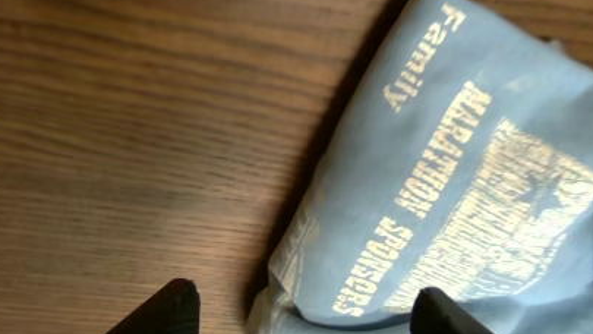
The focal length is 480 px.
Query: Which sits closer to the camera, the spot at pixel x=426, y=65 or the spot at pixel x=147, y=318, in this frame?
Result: That would be the spot at pixel x=147, y=318.
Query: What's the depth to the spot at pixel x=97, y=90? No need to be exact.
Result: Estimated at 18 cm.
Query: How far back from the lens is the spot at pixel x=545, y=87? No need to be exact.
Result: It's 16 cm away.
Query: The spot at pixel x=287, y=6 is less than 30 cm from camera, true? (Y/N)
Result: Y
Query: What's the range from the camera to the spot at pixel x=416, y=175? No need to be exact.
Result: About 17 cm.
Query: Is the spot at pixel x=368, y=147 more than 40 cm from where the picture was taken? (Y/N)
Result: N
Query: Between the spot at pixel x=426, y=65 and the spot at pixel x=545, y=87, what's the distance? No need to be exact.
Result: About 4 cm, straight-line.
